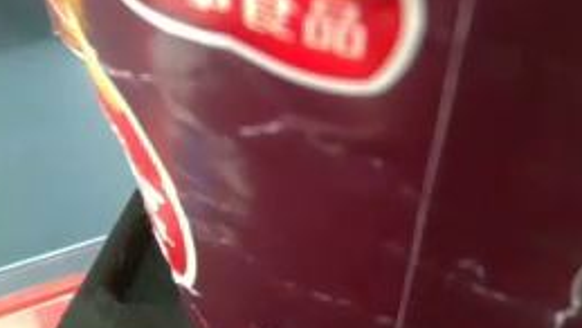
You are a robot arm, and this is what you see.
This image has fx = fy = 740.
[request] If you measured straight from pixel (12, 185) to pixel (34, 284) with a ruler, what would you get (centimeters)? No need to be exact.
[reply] Roughly 4 centimeters in a straight line.
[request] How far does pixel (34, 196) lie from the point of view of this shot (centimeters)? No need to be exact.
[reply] It's 28 centimeters away.
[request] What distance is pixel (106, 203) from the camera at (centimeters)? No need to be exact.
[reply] Its depth is about 28 centimeters.
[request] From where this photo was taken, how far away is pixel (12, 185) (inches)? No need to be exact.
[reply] Pixel (12, 185) sits about 11 inches away.
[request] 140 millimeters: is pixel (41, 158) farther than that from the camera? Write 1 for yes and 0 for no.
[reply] 1
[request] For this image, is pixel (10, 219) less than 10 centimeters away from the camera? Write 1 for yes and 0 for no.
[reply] 0
